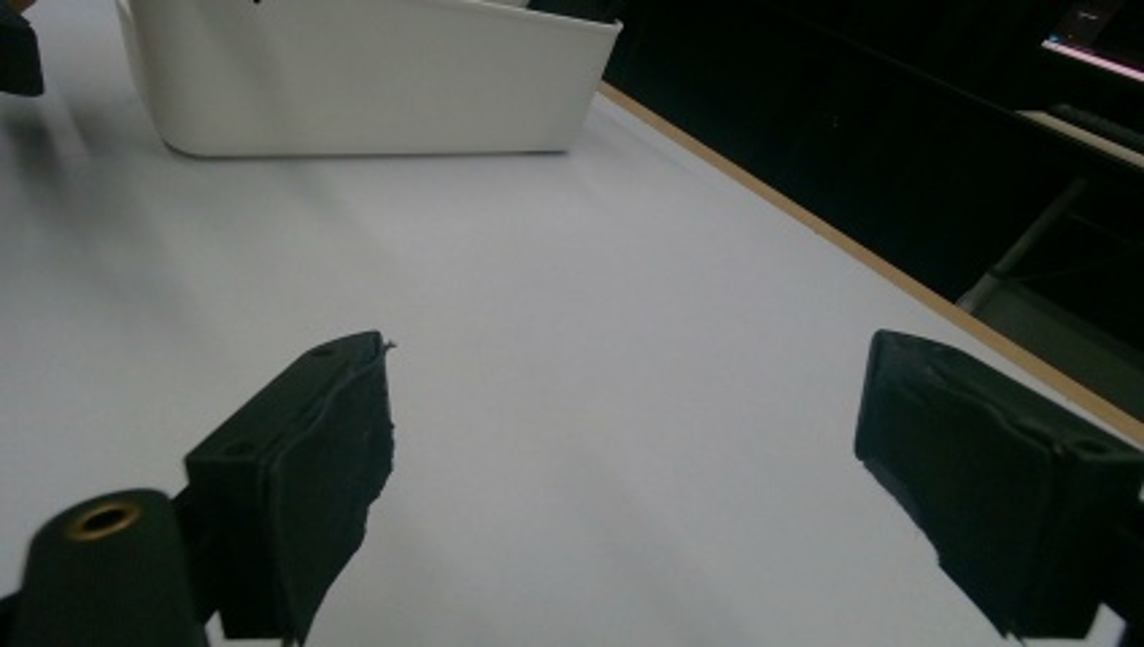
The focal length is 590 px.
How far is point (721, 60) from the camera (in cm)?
148.6
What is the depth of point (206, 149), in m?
0.288
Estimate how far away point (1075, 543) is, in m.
0.064
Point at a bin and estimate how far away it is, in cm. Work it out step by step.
Position in the image: (362, 74)
Endpoints: (136, 79), (600, 79)
Apparent size = 600 - 136 = 464 px
Actual size: about 26.3 cm
Distance = focal length * actual size / apparent size = 590 * 26.3 / 464 = 33.4 cm
